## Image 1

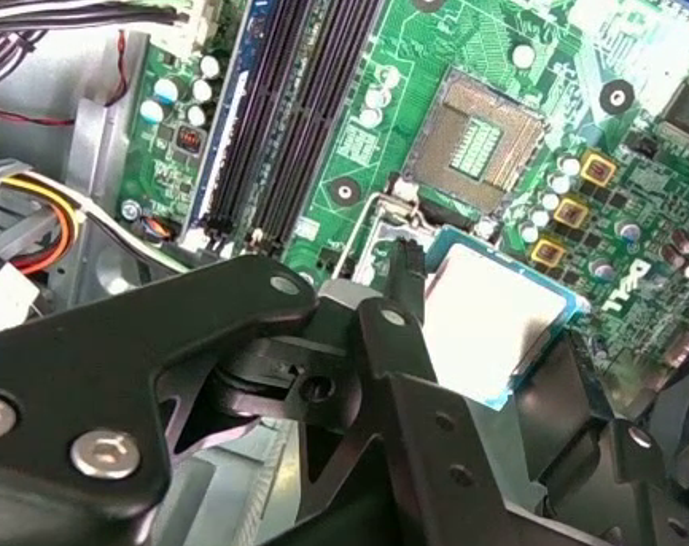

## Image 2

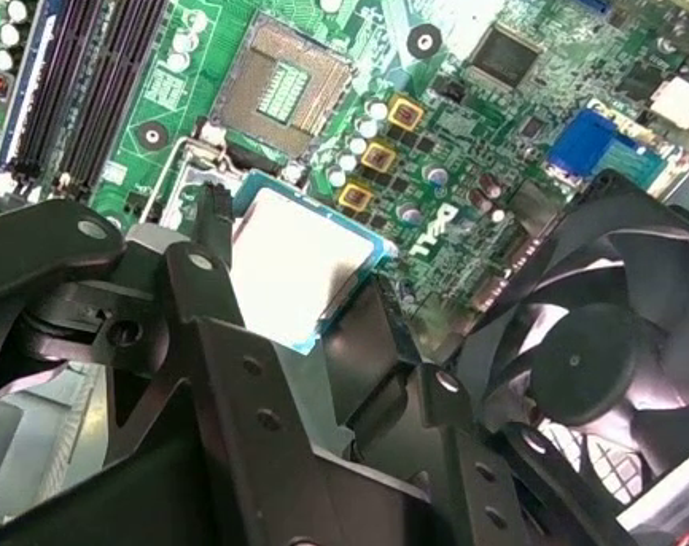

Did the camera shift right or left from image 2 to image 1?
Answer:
Left.
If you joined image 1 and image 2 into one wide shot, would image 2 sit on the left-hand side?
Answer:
No.
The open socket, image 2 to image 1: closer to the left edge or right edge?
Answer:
Right edge.
